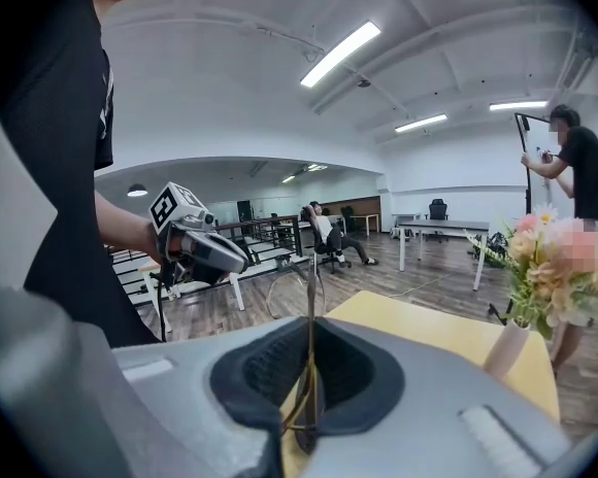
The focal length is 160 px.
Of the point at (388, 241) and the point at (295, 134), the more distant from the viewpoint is the point at (388, 241).
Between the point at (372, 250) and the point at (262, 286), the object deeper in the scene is the point at (372, 250).
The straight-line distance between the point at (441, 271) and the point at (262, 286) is 2.93 meters.
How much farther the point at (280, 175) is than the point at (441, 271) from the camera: 3.90 meters.
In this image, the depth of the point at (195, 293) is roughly 2.27 meters.
